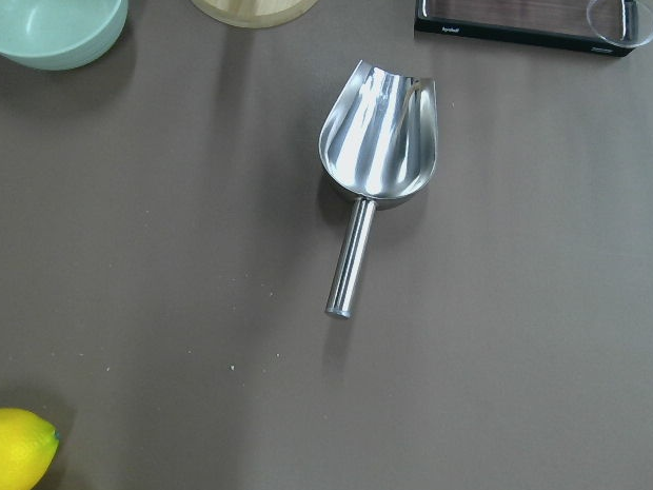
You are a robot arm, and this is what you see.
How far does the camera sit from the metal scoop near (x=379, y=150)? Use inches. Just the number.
16.2
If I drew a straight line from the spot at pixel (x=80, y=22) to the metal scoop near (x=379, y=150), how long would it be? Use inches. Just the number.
11.7
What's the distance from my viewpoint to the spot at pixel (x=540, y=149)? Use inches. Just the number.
17.5
